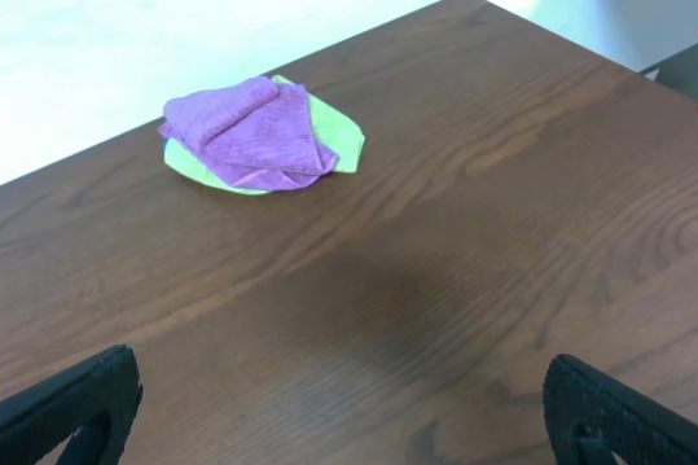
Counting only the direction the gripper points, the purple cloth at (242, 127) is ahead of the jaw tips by 0.385m.
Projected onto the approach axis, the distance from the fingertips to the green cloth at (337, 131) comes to 0.417m.
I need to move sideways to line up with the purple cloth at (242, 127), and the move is 0.105m left.
